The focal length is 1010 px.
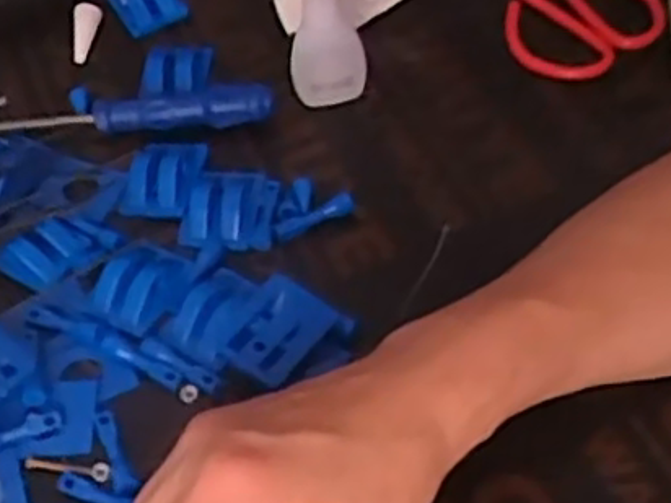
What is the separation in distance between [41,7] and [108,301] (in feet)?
0.663

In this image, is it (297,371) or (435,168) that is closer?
(297,371)

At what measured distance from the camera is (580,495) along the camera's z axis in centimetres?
37.4

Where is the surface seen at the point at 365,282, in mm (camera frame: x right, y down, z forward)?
(13, 13, 434)

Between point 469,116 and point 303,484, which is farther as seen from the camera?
point 469,116

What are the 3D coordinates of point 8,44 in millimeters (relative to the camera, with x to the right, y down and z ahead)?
(-179, -113, 557)

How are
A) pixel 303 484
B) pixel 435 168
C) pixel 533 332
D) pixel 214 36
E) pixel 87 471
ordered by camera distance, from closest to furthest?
pixel 303 484
pixel 533 332
pixel 87 471
pixel 435 168
pixel 214 36

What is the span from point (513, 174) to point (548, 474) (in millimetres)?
149

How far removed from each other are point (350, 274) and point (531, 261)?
9.0 cm

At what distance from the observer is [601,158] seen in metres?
0.473

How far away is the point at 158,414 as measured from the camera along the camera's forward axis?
0.408m

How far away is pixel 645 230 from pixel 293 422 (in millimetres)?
148

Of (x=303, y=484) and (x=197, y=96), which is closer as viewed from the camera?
(x=303, y=484)

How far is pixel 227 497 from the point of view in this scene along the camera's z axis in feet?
0.960

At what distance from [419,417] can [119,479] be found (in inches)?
5.06

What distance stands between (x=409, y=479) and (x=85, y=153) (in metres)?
0.270

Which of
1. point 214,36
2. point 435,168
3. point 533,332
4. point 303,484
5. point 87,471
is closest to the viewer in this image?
point 303,484

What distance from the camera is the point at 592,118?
1.606 feet

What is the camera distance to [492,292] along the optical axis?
364mm

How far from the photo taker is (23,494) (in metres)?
0.389

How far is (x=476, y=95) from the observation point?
496 mm

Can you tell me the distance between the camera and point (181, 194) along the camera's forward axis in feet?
1.546

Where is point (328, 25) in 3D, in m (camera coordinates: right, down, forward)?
(-0.003, -0.103, 0.463)
